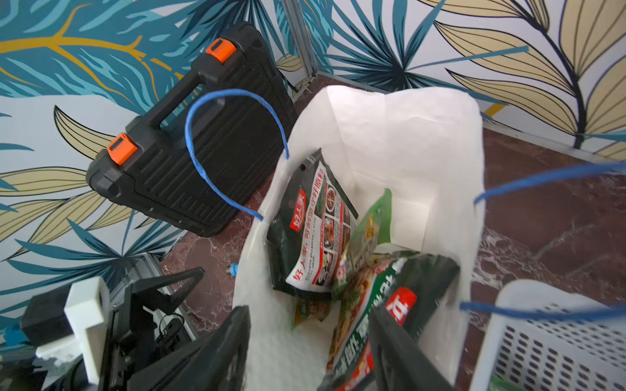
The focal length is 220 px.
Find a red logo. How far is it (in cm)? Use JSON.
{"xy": [301, 202], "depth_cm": 27.9}
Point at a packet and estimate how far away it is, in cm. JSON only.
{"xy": [314, 223], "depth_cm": 31.0}
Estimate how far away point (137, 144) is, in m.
0.347
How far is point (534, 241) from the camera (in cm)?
36.9
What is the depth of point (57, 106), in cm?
36.9
